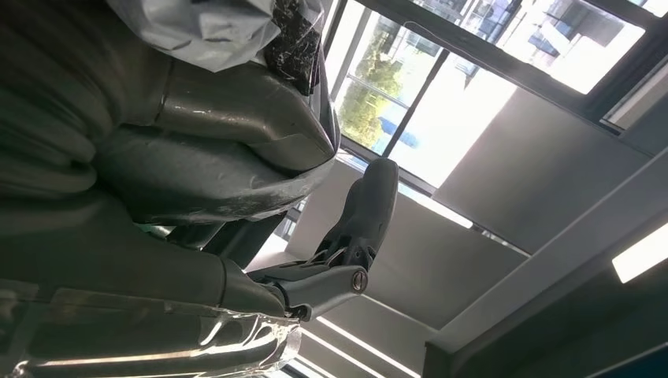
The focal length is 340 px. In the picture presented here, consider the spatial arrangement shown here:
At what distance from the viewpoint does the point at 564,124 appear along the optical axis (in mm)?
2557

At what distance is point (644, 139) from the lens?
248.0 centimetres

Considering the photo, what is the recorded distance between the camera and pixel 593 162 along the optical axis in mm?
2593

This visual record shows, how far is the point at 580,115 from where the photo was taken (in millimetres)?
2521

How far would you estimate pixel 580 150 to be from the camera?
8.498 ft
